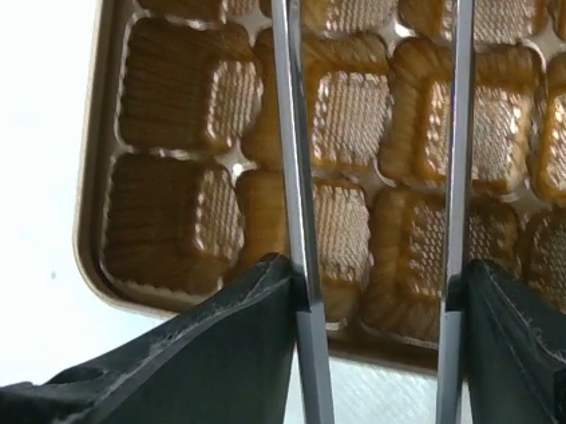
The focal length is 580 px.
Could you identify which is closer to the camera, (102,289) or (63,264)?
(102,289)

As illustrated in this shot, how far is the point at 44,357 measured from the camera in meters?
0.276

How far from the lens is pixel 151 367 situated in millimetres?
81

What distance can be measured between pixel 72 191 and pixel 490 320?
0.210 meters

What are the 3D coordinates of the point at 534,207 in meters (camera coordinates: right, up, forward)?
(0.083, 0.001, 0.182)

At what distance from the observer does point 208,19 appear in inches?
8.69

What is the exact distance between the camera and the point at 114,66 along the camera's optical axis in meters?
0.193

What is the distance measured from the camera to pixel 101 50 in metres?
0.191

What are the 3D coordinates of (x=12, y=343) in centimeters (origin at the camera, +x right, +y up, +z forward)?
(-11.7, -5.8, 28.3)

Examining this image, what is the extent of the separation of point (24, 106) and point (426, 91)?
18.1 centimetres

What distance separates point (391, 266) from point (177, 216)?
81 millimetres

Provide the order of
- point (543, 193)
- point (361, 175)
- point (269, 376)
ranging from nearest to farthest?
1. point (269, 376)
2. point (543, 193)
3. point (361, 175)

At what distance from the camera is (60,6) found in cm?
26.7

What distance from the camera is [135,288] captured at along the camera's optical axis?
195 millimetres

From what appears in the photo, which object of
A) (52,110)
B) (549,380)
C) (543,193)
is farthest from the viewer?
(52,110)

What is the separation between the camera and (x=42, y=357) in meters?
0.276

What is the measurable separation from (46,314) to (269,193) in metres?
0.140

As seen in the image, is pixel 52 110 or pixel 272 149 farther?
pixel 52 110

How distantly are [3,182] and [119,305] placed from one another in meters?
0.124

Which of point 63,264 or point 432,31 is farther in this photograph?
point 63,264

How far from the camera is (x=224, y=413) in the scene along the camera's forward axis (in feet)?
0.284

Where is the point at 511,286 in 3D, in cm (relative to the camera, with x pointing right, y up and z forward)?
(4.5, -1.5, 11.0)
